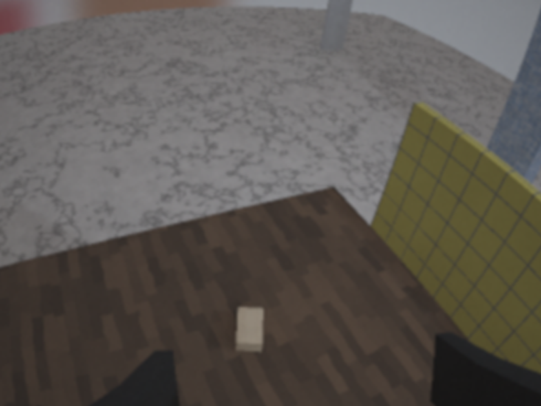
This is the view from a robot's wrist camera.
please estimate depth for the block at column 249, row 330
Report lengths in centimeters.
About 33.6cm from the camera.
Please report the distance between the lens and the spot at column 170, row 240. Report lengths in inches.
I'd say 16.9in.
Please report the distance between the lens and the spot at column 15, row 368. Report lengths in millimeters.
About 277mm.
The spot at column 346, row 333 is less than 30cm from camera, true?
nope
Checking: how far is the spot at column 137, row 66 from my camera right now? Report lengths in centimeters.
Looks like 246.9cm.
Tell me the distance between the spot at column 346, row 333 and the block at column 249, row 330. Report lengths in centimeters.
About 9.8cm.
